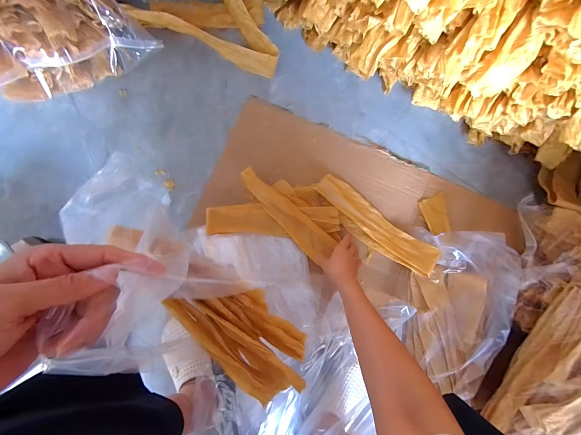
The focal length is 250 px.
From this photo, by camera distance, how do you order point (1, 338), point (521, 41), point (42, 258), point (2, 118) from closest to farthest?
point (1, 338)
point (42, 258)
point (521, 41)
point (2, 118)

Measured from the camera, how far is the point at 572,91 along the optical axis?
50.3 centimetres

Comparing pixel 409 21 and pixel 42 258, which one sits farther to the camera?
pixel 409 21

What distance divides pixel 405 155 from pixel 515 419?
602 millimetres

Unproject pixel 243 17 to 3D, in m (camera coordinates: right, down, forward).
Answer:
(-0.115, -0.493, 0.624)

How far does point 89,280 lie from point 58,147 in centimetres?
66.6

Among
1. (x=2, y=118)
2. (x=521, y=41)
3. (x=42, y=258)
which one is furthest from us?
(x=2, y=118)

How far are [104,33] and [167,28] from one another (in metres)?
0.142

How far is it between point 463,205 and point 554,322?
304 mm

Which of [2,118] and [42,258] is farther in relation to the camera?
[2,118]

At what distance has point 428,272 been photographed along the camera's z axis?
1.974 feet

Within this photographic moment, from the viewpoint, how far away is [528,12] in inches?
17.65

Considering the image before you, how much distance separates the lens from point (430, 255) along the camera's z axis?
2.000ft

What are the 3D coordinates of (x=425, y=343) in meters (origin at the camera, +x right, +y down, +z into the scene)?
(0.307, 0.286, 0.575)

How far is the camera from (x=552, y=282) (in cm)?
54.6

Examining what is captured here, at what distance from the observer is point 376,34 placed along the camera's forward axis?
0.566 m

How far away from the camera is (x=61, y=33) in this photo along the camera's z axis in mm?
511

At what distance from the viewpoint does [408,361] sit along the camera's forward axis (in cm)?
31.4

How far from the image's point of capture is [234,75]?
0.674 meters

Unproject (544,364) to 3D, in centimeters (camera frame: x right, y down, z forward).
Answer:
(48.7, 28.1, 48.5)

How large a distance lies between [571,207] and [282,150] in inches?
26.71

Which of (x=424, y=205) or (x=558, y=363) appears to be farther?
(x=424, y=205)

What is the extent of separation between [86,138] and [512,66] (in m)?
0.969
